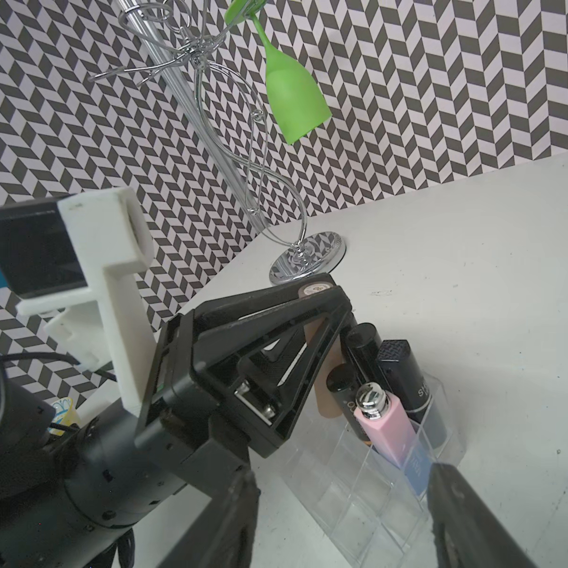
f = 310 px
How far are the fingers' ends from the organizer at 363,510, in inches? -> 6.1
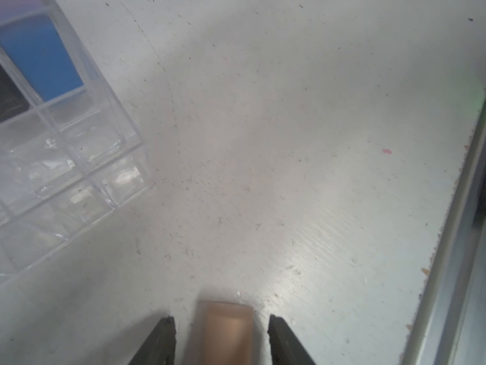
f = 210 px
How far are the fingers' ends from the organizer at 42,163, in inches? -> 4.4
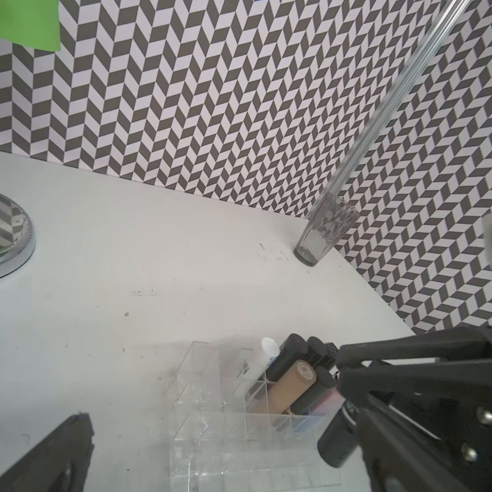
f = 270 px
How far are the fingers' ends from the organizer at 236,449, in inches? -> 8.2
